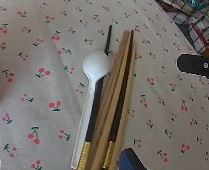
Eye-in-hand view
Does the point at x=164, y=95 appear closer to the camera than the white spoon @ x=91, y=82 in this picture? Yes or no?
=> no
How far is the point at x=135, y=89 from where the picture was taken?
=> 27.4 cm
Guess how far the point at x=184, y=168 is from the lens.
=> 24.0 cm
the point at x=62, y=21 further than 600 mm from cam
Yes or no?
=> no
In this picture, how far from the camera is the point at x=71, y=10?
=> 30.6 cm
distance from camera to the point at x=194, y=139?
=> 26.9 cm
